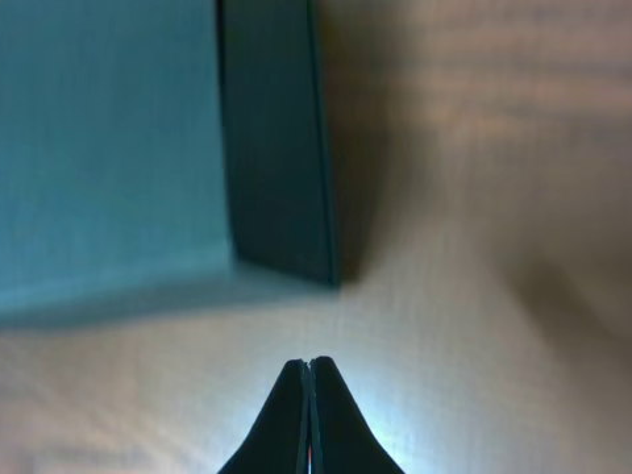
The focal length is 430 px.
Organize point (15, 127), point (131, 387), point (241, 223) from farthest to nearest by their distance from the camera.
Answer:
point (131, 387), point (15, 127), point (241, 223)

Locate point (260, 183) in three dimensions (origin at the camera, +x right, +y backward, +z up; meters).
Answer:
(-0.018, -0.137, 0.017)

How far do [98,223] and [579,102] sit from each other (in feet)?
0.600

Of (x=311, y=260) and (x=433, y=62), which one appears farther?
(x=433, y=62)

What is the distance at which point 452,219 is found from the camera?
7.03 inches

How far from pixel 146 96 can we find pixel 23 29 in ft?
0.330

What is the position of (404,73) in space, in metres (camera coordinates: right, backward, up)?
(0.042, -0.202, 0.077)

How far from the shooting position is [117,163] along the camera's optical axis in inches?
5.45

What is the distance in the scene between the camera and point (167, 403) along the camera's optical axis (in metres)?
0.220

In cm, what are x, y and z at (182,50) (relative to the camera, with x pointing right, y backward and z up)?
(-4.3, -13.4, 5.9)

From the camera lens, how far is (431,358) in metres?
0.170

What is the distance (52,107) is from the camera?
0.532 ft

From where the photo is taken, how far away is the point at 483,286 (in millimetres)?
168

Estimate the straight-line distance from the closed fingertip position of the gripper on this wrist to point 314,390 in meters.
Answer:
0.018

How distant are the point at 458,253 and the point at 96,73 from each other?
0.154 meters

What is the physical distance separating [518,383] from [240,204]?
0.118m

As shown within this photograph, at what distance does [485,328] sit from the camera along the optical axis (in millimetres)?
164

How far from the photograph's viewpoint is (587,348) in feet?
0.489

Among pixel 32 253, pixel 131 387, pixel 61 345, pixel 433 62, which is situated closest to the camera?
pixel 32 253

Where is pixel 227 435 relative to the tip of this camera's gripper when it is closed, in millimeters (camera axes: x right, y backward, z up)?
(-39, -106, -60)

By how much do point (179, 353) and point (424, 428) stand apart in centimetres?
12.8

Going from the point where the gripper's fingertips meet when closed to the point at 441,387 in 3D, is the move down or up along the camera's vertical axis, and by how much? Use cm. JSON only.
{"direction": "down", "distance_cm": 2.4}

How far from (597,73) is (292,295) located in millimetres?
151

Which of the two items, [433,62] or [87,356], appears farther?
[87,356]

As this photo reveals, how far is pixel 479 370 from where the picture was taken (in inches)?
6.37

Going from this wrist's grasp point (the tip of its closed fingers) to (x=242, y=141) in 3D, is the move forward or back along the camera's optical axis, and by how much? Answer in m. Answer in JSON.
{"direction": "forward", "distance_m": 0.036}

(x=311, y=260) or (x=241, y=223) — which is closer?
(x=241, y=223)
